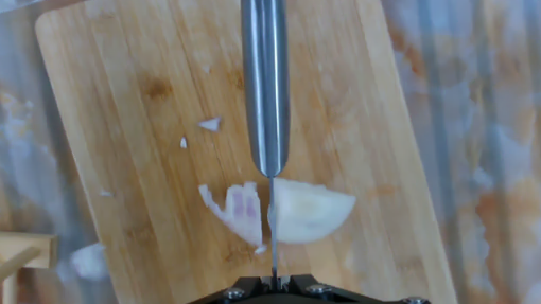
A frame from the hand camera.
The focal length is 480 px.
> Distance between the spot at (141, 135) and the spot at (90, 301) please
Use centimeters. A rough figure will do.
13 cm
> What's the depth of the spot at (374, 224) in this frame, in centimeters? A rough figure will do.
35 cm
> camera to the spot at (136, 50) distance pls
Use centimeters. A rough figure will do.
34 cm
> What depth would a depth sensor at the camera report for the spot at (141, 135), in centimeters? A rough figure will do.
34 cm
